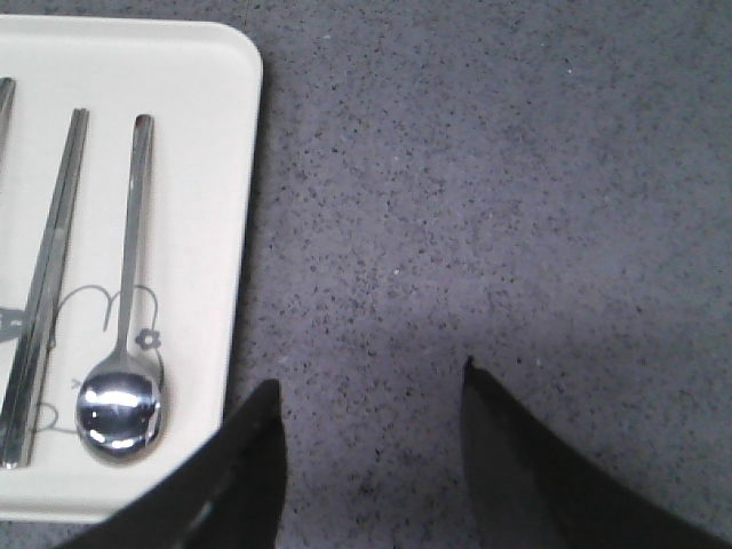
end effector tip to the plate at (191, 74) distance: 10.6 inches
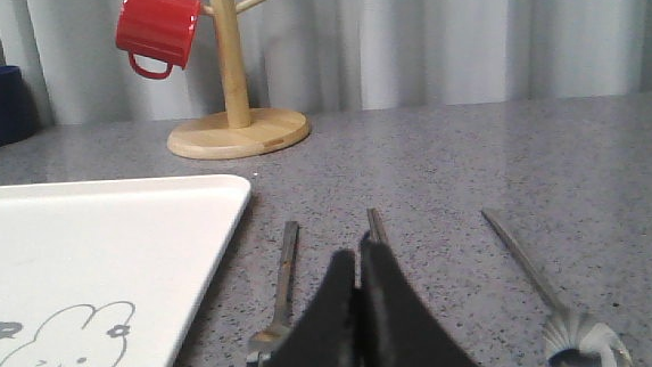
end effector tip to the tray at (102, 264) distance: 11.7 inches
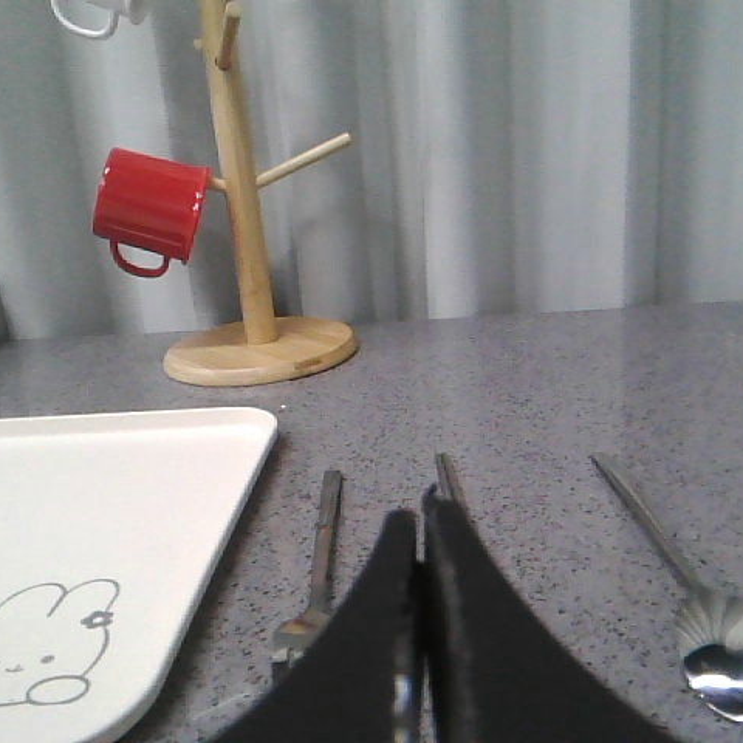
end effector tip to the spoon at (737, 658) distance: 6.9 inches
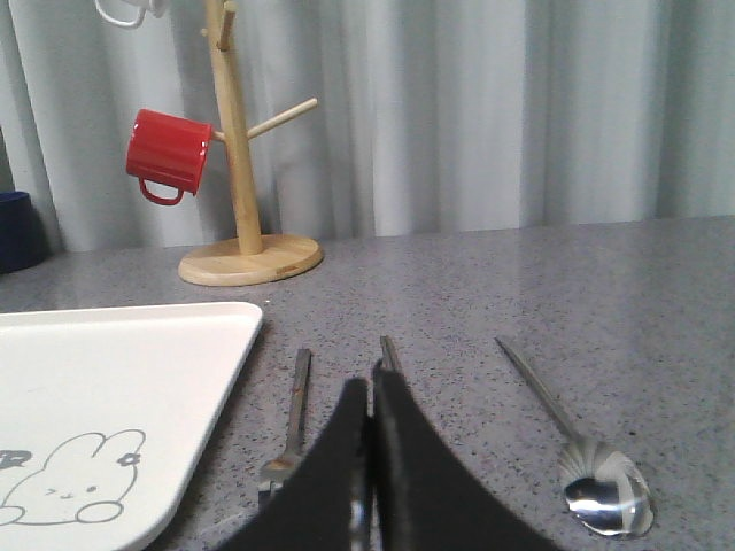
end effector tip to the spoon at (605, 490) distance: 6.8 inches
